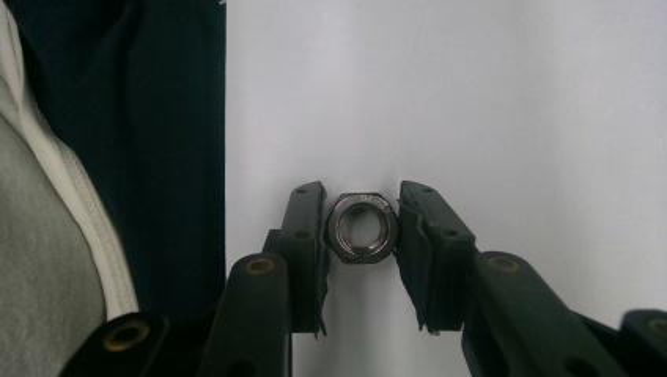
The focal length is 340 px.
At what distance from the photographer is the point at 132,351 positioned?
0.05m

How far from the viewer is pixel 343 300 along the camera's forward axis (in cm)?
10.6

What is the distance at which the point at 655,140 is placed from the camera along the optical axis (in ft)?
0.37

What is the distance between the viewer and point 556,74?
112 mm

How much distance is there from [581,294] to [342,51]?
0.11m

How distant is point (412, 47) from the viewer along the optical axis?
11.2 cm

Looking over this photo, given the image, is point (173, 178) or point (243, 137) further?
point (173, 178)

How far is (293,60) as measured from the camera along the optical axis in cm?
11.2

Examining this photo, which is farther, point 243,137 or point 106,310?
point 106,310

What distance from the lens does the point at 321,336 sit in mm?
110

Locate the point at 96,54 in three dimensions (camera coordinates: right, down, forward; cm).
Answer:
(-10.7, -6.1, 15.3)

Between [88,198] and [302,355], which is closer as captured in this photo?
[302,355]

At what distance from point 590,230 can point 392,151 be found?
0.07 m

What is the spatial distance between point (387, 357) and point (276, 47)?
10.7cm

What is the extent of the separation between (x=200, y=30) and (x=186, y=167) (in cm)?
6.2

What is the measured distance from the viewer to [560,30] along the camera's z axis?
112 millimetres

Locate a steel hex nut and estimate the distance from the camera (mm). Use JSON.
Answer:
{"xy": [364, 228], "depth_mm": 92}

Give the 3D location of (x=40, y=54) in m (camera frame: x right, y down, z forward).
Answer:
(-0.133, -0.061, 0.154)
